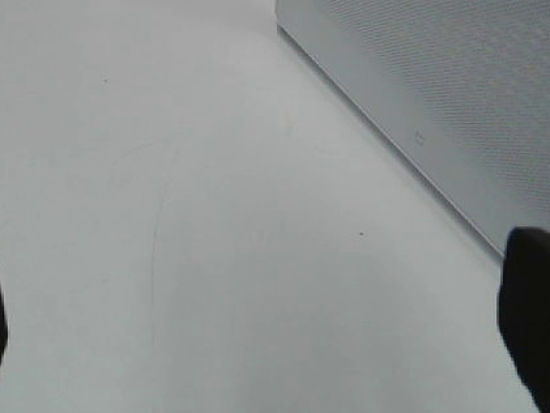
[request] Which is closer to the camera if you compare the spot at x=348, y=133 and the spot at x=102, y=268? Answer in a sentence.
[reply] Of the spot at x=348, y=133 and the spot at x=102, y=268, the shallower in depth is the spot at x=102, y=268.
[request] What's the camera depth reading for the spot at x=50, y=8? In centimeters, please. Answer in a sentence.
[reply] Relative to the camera, the spot at x=50, y=8 sits at a depth of 56 centimetres.
[request] distance from the spot at x=197, y=231 to the spot at x=50, y=8? In centimeters, please. Answer in a sentence.
[reply] The spot at x=197, y=231 and the spot at x=50, y=8 are 28 centimetres apart.
[request] Determine the distance from the spot at x=348, y=133 to the bare white table seen at x=101, y=127. In centimeters, please. Answer in a sentence.
[reply] The 3D distance between the spot at x=348, y=133 and the bare white table seen at x=101, y=127 comes to 19 centimetres.
[request] Please determine whether the bare white table seen at x=101, y=127 is closer to the camera than the spot at x=459, y=102.
[reply] No.
